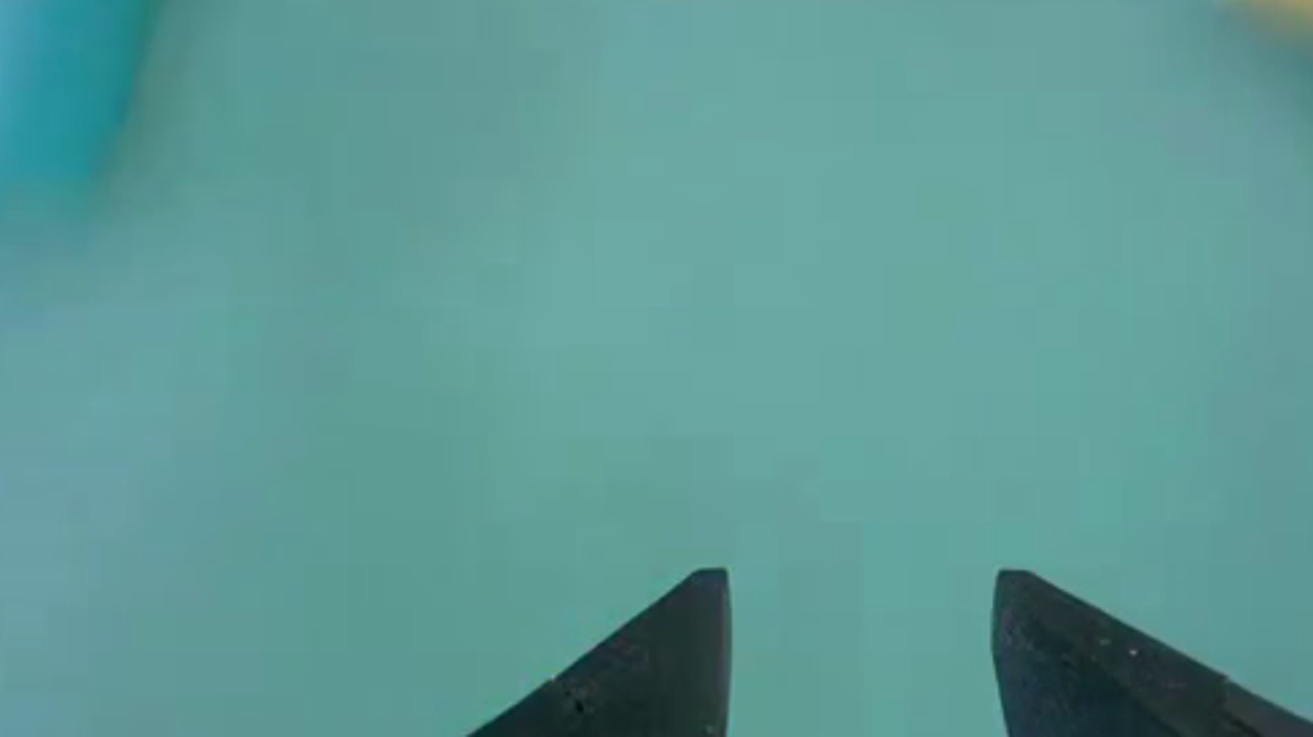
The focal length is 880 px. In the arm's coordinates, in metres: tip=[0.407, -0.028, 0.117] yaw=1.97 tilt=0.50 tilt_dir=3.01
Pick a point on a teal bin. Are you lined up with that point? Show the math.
Teal bin: pixel (33, 28)
Spot straight below the gripper: (702, 563)
Gap right in the image ≈ -0.139 m
Gap up in the image ≈ 0.108 m
Image right, in the arm's axes = (cos(yaw), sin(yaw)) = (cos(1.97), sin(1.97)) = (-0.389, 0.921)
Image up, in the arm's axes = (-sin(yaw), cos(yaw)) = (-0.921, -0.389)
Move = gap right × image right + gap up × image up = -0.139 × (-0.389, 0.921) + 0.108 × (-0.921, -0.389) = (-0.045, -0.170) m
Goal = tip + move = (0.407, -0.028) + (-0.045, -0.170) = (0.362, -0.198) m
Length of the move = √((-0.045)² + (-0.170)²) = 0.176 m
Lined up (within 0.02 m)? 0.176 ≥ 0.02, so no
